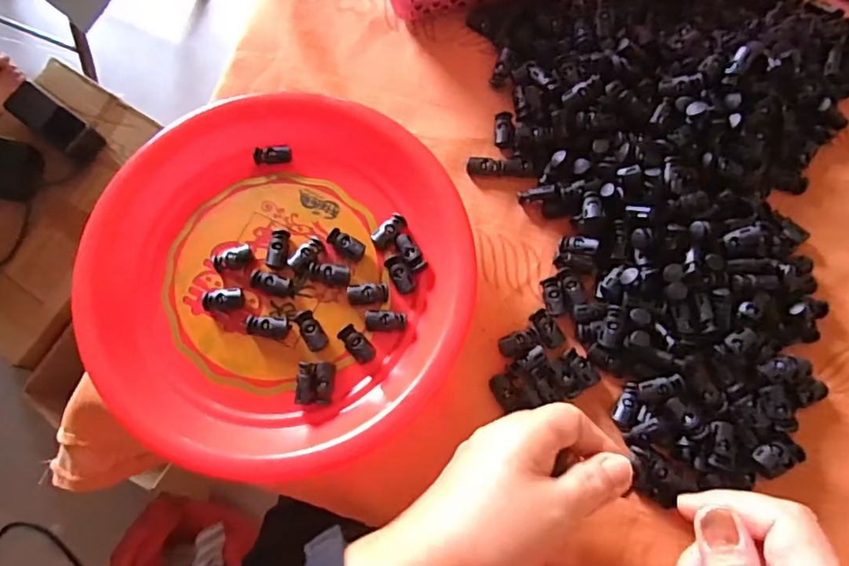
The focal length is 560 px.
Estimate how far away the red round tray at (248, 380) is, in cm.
38.1
